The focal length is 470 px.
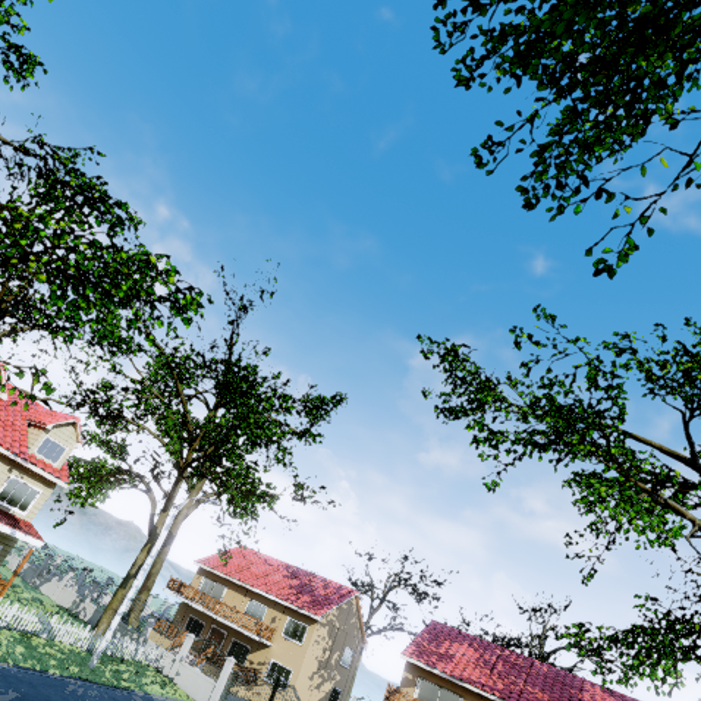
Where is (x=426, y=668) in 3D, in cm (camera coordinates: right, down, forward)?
(467, 2065, 3139)

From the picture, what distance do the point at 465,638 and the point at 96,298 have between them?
38.7m

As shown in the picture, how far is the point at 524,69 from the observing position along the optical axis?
595 centimetres

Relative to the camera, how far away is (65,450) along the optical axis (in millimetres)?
24685

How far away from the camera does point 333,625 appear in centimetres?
3818

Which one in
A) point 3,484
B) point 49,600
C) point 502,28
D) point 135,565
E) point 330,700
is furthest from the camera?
point 330,700

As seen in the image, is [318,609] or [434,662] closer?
[434,662]

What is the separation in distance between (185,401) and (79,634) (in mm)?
14048

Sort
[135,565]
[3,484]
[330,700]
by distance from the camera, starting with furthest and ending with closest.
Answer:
[330,700] → [135,565] → [3,484]

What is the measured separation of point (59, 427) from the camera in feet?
79.7

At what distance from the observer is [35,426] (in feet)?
79.1

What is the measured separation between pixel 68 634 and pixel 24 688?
34.9ft

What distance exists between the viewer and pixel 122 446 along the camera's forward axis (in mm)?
35308

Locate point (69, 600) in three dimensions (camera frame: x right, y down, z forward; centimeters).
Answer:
(-2045, 1806, 3236)

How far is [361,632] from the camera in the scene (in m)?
42.8

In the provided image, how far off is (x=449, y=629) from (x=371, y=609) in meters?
31.8

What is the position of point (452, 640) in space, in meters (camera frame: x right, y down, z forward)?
(7.13, 21.06, 35.26)

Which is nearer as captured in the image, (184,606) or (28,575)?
(28,575)

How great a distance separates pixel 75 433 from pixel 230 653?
2307 cm

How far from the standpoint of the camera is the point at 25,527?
22115 mm

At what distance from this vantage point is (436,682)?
31.3m

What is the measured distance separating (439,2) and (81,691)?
944 inches
